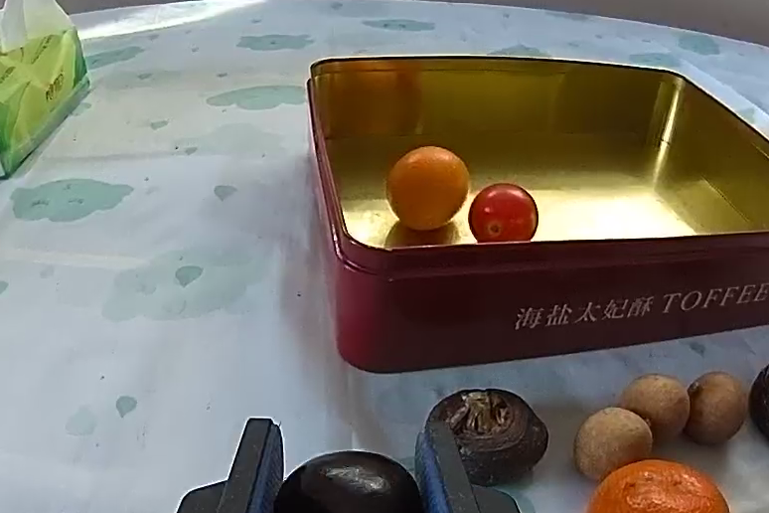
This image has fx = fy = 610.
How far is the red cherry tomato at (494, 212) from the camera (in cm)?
26.5
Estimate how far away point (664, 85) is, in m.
0.338
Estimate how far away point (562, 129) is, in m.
0.357
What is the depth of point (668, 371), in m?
0.209
